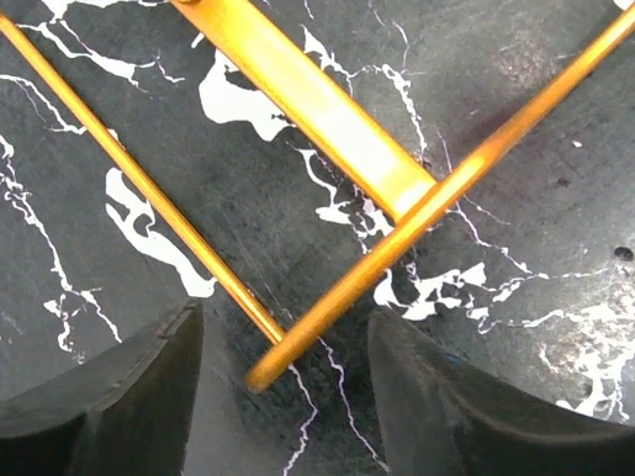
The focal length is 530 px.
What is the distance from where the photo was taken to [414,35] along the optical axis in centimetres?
15.5

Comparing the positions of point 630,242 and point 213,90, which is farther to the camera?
point 213,90

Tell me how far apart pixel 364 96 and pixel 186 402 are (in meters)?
0.10

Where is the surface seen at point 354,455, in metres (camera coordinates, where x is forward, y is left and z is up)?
(0.153, -0.011, -0.063)

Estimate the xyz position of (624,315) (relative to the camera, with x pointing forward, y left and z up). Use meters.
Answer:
(0.143, -0.081, -0.020)

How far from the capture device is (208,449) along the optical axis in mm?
160

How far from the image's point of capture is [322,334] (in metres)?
0.16

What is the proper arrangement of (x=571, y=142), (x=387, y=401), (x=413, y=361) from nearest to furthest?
1. (x=413, y=361)
2. (x=387, y=401)
3. (x=571, y=142)

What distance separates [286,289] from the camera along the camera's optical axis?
158 mm

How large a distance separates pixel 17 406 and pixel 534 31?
0.15 meters

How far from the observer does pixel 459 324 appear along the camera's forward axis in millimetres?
150

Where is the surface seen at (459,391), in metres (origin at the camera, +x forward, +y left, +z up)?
(0.085, -0.022, -0.024)

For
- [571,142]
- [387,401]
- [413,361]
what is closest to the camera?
[413,361]

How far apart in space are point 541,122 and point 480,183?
0.02 meters

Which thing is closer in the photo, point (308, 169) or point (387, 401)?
point (387, 401)

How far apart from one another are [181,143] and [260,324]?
0.06 m

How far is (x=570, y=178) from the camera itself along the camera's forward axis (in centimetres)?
14.6

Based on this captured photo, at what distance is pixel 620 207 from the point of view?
0.472 ft

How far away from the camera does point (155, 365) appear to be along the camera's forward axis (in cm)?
9.9

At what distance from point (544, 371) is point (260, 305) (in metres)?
0.08

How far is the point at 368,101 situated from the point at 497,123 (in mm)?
37

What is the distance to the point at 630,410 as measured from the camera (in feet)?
0.46

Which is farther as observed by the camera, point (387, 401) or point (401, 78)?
point (401, 78)
